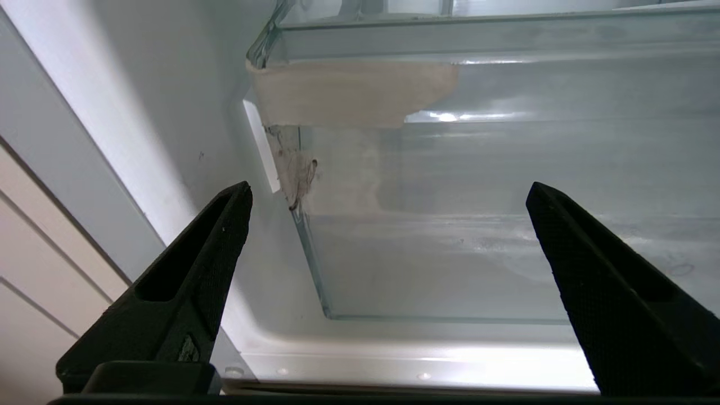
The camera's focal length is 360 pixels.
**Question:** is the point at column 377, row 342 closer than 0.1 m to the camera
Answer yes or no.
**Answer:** No.

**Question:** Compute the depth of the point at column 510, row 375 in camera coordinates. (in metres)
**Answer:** 0.210

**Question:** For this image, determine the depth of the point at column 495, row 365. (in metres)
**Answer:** 0.207

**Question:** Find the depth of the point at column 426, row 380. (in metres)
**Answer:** 0.217

